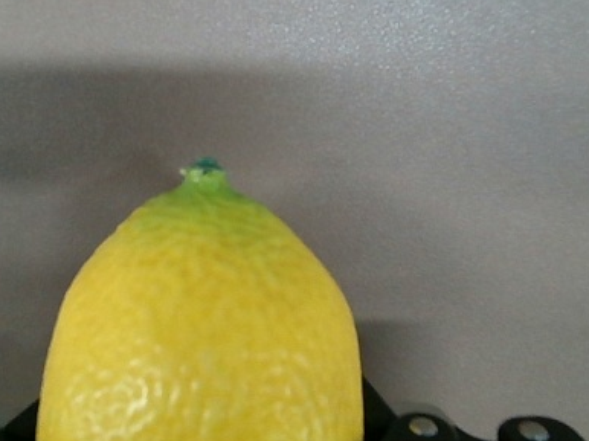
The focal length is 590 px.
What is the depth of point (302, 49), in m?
0.148
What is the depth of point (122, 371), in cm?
9.3
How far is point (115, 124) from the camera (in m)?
0.150
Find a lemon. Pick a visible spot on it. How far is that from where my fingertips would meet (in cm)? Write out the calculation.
Where the fingertips would meet: at (219, 362), depth ~ 16.4 cm
Lemon: at (202, 380), depth ~ 9.0 cm
Ahead = object depth - fingertip depth = 9.0 - 16.4 = -7.4 cm
Right of the fingertips ~ 0.2 cm
Down from the fingertips ~ -2.4 cm
Total distance = sqrt(ahead**2 + right**2 + down**2) = sqrt((-7.4)**2 + 0.2**2 + (-2.4)**2) = 7.8 cm
